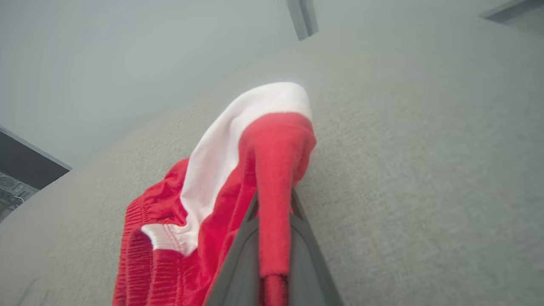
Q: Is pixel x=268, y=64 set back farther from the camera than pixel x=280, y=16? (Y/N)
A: N
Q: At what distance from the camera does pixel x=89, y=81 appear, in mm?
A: about 566mm
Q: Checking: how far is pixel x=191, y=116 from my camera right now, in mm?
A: about 310mm
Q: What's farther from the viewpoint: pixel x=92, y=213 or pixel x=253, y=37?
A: pixel x=253, y=37
